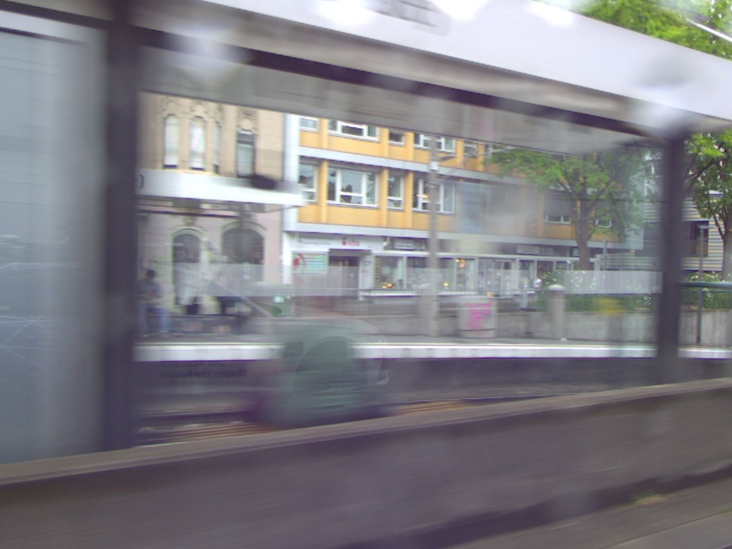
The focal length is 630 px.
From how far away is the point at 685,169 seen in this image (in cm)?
450

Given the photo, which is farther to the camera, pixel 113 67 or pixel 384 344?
pixel 384 344

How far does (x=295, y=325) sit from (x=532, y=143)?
3.36m

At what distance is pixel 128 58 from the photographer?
2704 mm

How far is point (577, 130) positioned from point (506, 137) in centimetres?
134

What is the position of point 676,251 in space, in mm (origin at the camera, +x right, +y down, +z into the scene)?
(2314, -159, 4569)

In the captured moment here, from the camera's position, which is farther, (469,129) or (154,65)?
(469,129)

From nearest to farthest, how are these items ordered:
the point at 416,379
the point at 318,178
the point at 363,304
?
the point at 363,304 → the point at 416,379 → the point at 318,178

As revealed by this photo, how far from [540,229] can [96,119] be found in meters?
38.9

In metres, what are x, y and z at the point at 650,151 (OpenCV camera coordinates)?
(2.07, -0.86, 4.48)

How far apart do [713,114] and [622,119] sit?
0.61m

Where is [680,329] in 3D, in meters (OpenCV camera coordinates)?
(2.32, 0.39, 4.53)

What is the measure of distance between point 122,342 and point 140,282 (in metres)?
0.26

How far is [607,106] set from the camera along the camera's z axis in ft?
14.5

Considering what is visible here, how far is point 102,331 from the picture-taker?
9.04ft

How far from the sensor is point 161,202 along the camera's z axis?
2883 millimetres

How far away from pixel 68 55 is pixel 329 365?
1.84 m

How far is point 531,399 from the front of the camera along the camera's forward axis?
542 inches

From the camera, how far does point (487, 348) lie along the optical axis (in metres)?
14.2

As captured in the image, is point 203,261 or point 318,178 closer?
point 203,261

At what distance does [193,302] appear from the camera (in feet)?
9.68

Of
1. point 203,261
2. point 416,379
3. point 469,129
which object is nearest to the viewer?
point 203,261

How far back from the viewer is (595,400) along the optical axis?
43.8 ft
